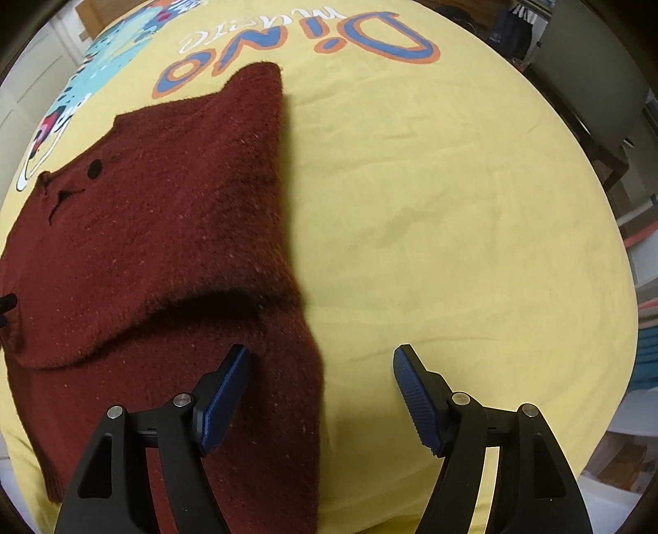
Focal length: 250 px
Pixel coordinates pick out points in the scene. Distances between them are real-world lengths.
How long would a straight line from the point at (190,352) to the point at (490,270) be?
about 18.7 centimeters

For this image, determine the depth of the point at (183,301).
about 12.5 centimeters

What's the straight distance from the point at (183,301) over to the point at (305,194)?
about 9.5 centimeters

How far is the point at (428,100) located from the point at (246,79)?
about 15.1 centimeters

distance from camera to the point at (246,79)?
about 14.1 centimeters

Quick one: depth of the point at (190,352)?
about 12.7 centimeters

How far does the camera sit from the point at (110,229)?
about 13.9 centimeters

